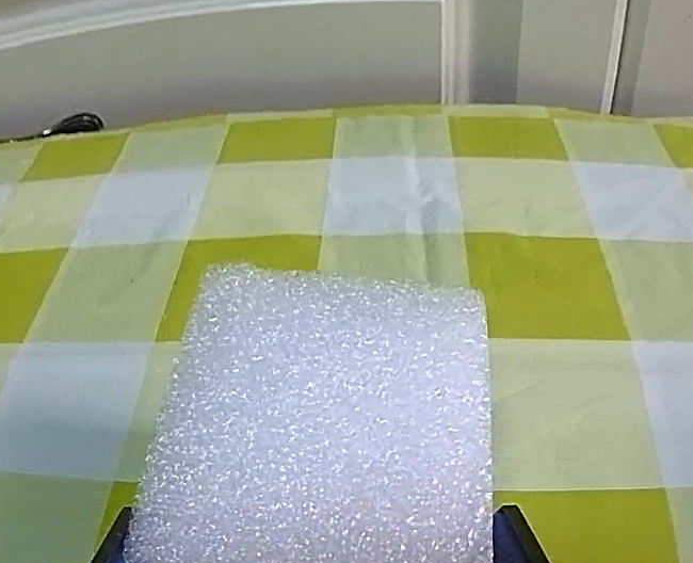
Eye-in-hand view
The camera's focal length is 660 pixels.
Query: Which is further into the scene, pixel (87, 61) or pixel (292, 539)?
Result: My answer is pixel (87, 61).
Query: Which of the two, pixel (250, 461) or pixel (500, 46), is further from the camera?
Result: It would be pixel (500, 46).
Query: What depth does the camera see pixel (490, 218) at?
Result: Estimated at 10.5 in.
Query: please estimate depth for pixel (297, 338)
Result: About 5.0 in.
Query: How far is pixel (328, 525) from where the picture was taken?
Result: Depth: 3.9 in.
Query: Please determine how far apart pixel (500, 46) and pixel (490, 218) are.
Result: Just about 4.8 in.
